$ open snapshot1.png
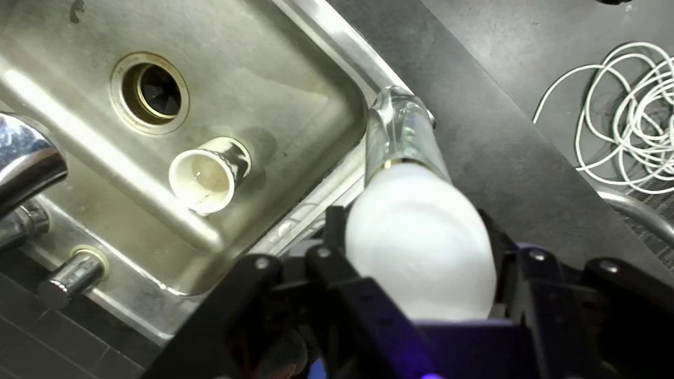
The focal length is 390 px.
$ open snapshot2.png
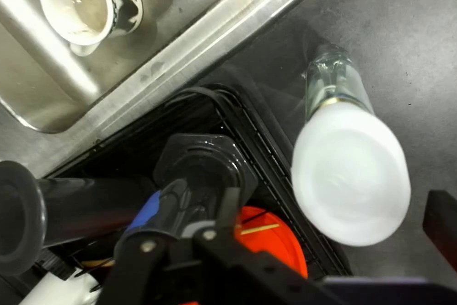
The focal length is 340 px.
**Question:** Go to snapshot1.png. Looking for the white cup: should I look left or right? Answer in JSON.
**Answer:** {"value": "left"}

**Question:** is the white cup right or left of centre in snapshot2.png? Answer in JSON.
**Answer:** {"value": "left"}

